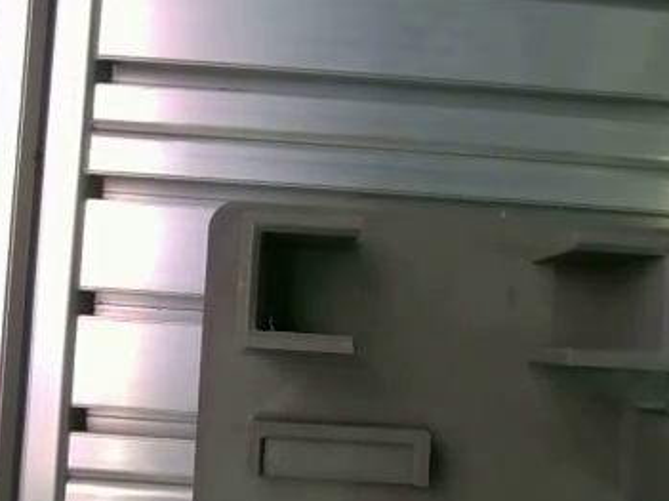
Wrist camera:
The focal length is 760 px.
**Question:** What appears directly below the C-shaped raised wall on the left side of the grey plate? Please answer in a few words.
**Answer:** A raised rectangular frame

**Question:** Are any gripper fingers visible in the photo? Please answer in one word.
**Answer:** No

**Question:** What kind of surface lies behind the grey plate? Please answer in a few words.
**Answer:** A shiny, slatted metal surface

**Question:** Checking: how far is the slatted metal table located at x=462, y=33 from my camera right now? Answer in millimeters.
**Answer:** 269 millimetres

